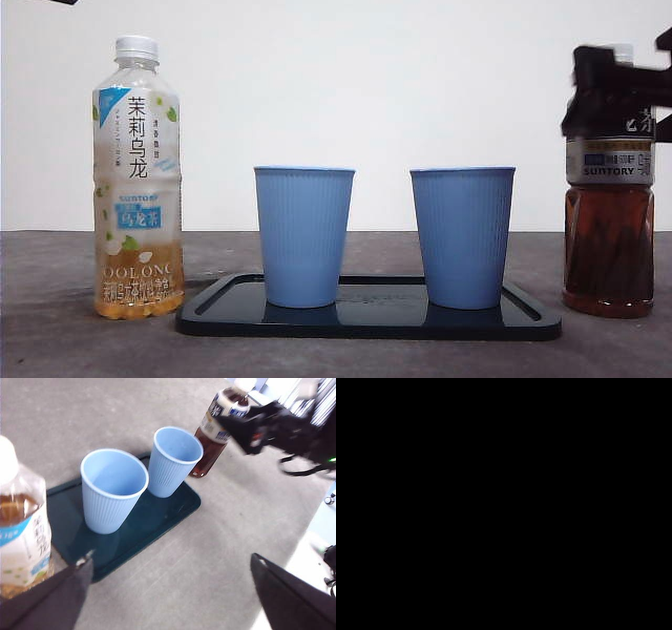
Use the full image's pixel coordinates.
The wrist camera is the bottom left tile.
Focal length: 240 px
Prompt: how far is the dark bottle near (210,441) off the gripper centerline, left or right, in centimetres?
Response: right 7 cm

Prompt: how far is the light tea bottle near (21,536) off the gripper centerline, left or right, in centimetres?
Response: left 11 cm

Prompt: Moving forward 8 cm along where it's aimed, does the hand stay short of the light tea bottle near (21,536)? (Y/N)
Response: N

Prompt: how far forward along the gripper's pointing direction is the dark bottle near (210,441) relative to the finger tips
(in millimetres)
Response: around 354 mm

